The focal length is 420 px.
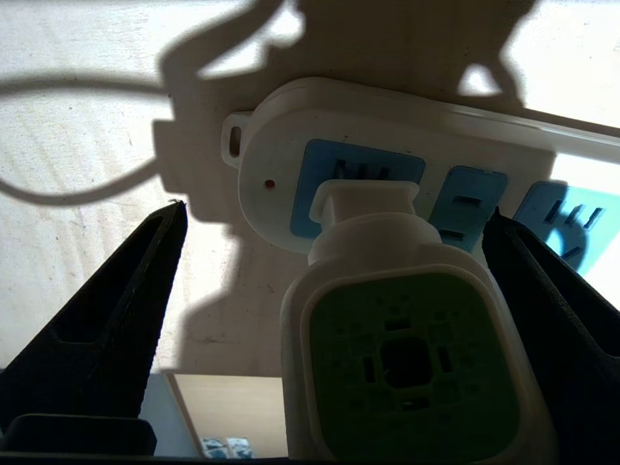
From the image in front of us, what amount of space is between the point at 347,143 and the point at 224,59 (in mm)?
48

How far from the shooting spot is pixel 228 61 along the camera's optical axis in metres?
0.133

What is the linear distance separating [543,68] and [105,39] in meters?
0.134

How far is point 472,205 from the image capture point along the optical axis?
138 mm

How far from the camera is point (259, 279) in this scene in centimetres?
19.4

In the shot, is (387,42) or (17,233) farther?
(17,233)

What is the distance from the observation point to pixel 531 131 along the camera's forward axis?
0.423 ft

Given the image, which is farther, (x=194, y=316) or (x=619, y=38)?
(x=194, y=316)

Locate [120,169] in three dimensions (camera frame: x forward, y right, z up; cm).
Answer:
(16.0, -7.3, 2.4)

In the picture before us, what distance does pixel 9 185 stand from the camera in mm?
164

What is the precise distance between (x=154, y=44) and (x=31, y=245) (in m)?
0.112

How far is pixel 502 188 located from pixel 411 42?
5.3cm

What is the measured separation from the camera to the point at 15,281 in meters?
0.196

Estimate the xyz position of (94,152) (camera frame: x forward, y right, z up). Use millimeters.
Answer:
(156, -81, 30)

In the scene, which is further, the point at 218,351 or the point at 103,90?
the point at 218,351

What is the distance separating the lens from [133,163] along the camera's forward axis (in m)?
0.159

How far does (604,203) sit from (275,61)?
0.117 meters

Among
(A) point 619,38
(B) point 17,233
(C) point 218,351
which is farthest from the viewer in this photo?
(C) point 218,351

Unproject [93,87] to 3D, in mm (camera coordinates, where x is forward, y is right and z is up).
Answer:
(140, -73, 49)

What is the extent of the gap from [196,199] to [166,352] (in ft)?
0.337

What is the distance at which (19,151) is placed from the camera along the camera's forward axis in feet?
0.510

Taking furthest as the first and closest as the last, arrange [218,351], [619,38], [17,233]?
[218,351] > [17,233] > [619,38]

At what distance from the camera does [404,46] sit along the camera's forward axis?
12.7cm
